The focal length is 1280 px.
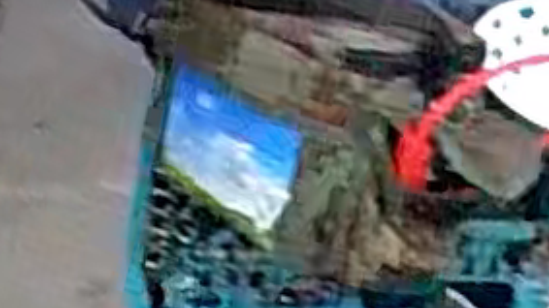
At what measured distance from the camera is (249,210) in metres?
0.886

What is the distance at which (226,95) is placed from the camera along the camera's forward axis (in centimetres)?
90.3

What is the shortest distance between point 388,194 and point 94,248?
4.117ft

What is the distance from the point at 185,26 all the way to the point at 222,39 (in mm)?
57

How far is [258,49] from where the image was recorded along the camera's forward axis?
881mm

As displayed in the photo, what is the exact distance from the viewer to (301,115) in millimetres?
861

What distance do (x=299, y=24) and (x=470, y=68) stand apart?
4.72 inches

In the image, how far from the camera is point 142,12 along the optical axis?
996mm

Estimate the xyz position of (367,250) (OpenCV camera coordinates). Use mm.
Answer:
(62, 65, 854)

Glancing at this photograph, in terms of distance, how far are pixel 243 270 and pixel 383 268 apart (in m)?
0.134

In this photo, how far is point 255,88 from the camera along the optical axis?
88.6 centimetres

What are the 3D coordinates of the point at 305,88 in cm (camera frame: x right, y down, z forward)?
(2.1, -4.4, 85.5)

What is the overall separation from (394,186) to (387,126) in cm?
4.5

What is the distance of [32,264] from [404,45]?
4.366 ft

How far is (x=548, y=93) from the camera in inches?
42.33

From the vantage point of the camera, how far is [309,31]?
846 mm

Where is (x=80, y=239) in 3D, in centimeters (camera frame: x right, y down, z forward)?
(-31.5, 13.9, 206.2)

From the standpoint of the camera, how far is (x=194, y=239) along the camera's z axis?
3.189ft
